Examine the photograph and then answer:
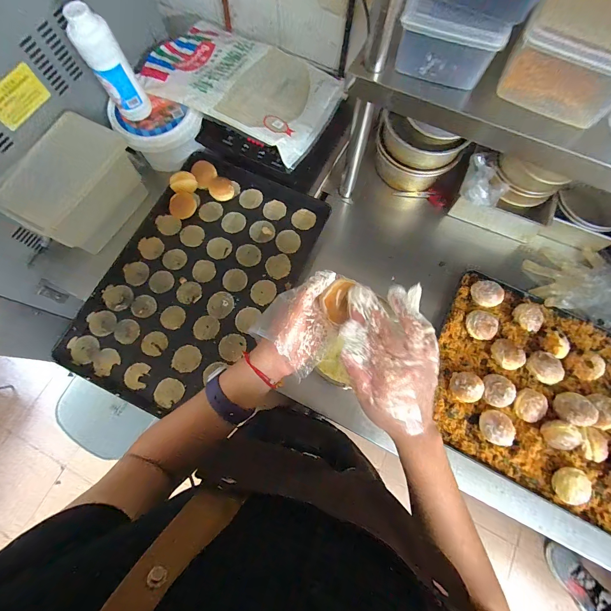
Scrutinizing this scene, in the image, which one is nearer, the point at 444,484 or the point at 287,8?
the point at 444,484

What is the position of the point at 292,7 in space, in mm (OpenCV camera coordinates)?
(-32, -743, 741)

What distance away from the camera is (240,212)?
0.753 m

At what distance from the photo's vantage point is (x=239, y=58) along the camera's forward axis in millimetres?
757

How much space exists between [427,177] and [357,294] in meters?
0.583

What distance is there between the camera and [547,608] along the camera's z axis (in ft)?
3.812

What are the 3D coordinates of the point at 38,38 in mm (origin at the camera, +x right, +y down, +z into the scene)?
(-510, -510, 569)

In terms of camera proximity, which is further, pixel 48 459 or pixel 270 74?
pixel 48 459

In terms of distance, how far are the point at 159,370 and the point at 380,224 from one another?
2.452 ft

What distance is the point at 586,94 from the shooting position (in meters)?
0.452

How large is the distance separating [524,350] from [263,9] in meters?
1.050

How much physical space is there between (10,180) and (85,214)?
15.6cm

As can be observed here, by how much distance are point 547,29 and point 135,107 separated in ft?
2.569

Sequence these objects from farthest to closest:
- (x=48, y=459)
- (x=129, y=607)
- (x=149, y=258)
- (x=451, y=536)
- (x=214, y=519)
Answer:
1. (x=48, y=459)
2. (x=149, y=258)
3. (x=451, y=536)
4. (x=214, y=519)
5. (x=129, y=607)

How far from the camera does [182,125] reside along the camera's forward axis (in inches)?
28.01

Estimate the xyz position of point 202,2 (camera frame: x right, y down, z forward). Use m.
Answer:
(-0.291, -0.854, 0.837)

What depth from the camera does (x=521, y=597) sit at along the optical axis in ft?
3.955

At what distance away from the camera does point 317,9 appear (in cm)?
71.8

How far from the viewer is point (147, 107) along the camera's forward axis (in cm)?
69.3

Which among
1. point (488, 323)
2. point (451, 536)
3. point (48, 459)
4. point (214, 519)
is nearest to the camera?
point (214, 519)

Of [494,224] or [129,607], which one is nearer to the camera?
[129,607]

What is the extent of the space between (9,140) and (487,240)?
1138 mm

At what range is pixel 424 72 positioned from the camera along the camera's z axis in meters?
0.474
